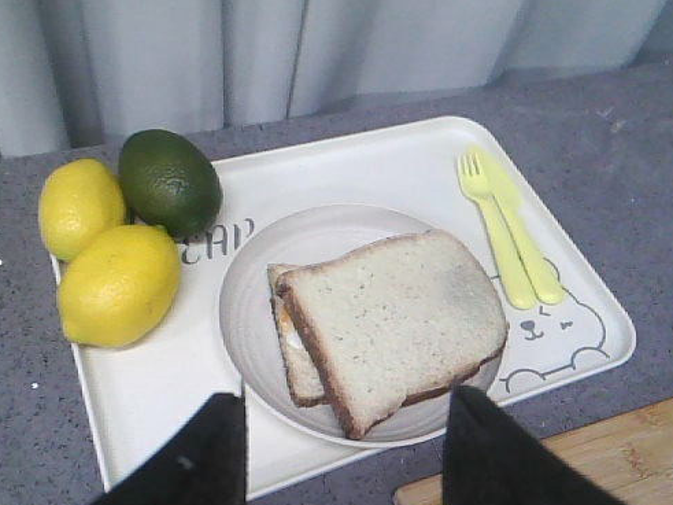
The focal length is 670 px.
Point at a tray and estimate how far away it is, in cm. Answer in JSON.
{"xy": [143, 389], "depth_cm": 42.7}
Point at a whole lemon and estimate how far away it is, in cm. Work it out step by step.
Position in the image: (118, 288)
Edges: (119, 227), (119, 346)
Size in pixels = 346 - 227 = 119 px
Real size ≈ 7.5 cm
Distance from the camera = focal length * real size / size in pixels = 670 * 7.5 / 119 = 42.2 cm
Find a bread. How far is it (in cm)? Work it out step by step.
Position in the image: (399, 319)
Edges: (363, 246), (435, 394)
Size in pixels = sqrt((435 - 363)^2 + (394 - 246)^2) = 165 px
Real size ≈ 10.6 cm
Distance from the camera = focal length * real size / size in pixels = 670 * 10.6 / 165 = 43.0 cm
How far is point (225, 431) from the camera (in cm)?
10.0
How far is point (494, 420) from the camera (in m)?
0.100
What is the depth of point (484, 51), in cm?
64.3
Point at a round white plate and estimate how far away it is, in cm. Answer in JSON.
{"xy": [320, 233], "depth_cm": 53.0}
